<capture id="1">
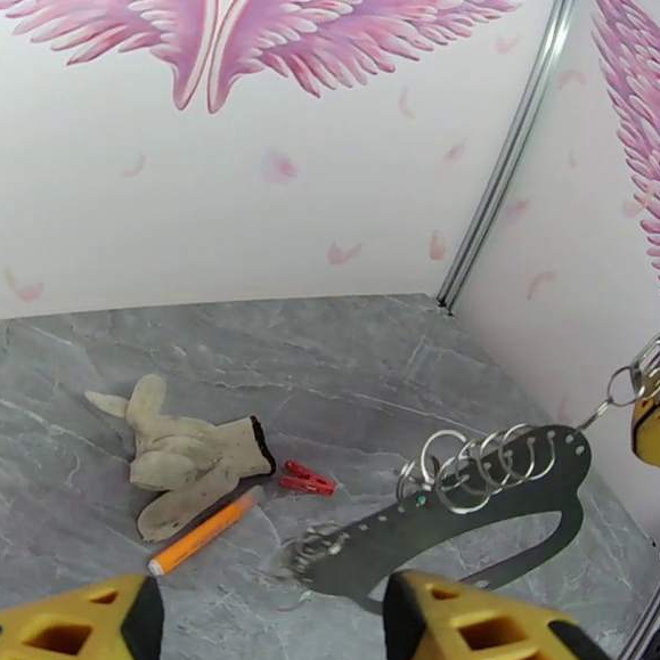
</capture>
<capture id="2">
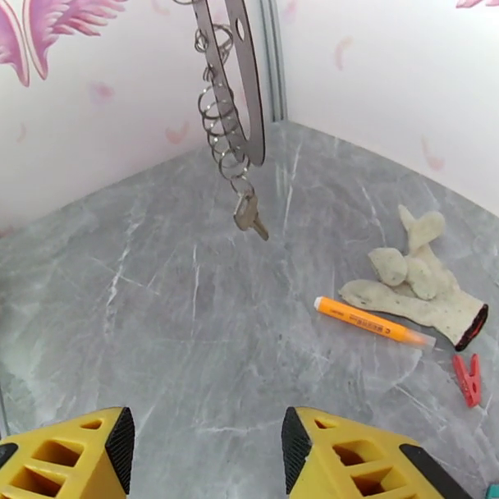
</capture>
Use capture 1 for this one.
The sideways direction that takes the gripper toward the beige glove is left.
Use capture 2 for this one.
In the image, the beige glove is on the right.
